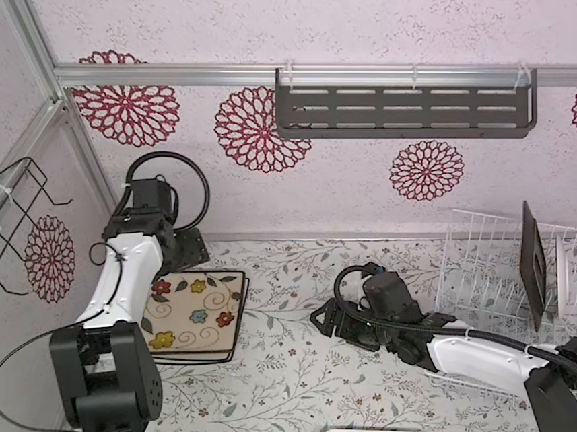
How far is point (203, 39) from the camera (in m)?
0.90
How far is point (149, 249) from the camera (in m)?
0.68
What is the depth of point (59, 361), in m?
0.54
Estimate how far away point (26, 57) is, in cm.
88.7
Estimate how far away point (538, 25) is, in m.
0.90
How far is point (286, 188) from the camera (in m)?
1.17
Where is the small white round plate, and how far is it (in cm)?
(563, 272), 98.5 cm
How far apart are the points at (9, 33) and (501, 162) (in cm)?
98.2
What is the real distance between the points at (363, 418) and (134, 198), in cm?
55.5
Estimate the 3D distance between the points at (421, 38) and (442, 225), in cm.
49.1
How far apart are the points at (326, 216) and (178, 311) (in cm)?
42.2
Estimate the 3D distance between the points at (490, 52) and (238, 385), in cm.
79.3
